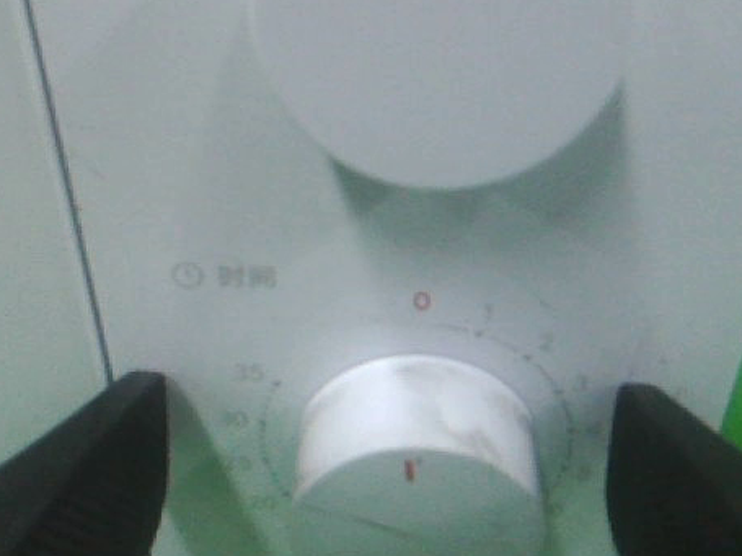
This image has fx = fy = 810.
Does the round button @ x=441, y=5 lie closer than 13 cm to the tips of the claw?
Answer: yes
